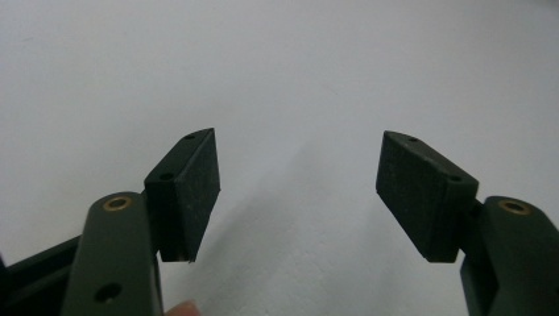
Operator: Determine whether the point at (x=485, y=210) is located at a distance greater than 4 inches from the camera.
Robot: no
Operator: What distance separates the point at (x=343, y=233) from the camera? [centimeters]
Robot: 13 centimeters
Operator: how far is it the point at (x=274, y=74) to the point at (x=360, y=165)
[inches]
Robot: 3 inches
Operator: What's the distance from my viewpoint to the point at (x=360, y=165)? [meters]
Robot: 0.15 meters
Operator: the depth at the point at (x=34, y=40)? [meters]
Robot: 0.18 meters
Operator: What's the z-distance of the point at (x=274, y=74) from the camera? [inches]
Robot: 7 inches
